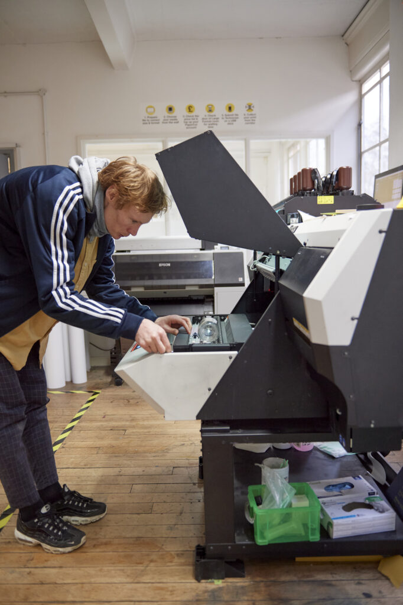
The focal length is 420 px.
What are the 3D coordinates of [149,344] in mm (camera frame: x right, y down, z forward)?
(-159, 129, 1293)

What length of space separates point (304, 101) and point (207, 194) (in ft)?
11.5

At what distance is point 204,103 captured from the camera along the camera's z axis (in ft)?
14.0

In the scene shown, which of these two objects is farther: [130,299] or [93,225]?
[130,299]

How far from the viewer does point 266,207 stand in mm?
1307

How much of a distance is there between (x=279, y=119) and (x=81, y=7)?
205 centimetres

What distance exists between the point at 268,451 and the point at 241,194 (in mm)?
1221

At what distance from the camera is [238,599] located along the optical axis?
1282 mm

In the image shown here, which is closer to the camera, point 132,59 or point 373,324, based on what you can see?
point 373,324

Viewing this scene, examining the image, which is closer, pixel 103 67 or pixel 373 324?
pixel 373 324

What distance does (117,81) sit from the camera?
4.24 meters

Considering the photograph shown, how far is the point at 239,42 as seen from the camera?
13.8 feet

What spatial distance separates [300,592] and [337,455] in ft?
2.30

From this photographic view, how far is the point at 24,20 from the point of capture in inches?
152

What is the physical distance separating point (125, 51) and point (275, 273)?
3.44 m

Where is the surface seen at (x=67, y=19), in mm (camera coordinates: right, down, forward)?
(-1214, -2564, 3848)

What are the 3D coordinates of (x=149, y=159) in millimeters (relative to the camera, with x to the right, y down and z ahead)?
(-1179, -3218, 9570)

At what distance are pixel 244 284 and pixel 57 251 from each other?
2351mm

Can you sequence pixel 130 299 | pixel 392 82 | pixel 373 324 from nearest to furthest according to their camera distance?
pixel 373 324 < pixel 130 299 < pixel 392 82

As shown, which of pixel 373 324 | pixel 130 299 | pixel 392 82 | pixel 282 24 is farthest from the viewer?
pixel 282 24

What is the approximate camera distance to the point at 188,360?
50.5 inches

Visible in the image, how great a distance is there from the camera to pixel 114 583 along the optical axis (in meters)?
1.37

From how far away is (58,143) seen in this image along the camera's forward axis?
4328 millimetres
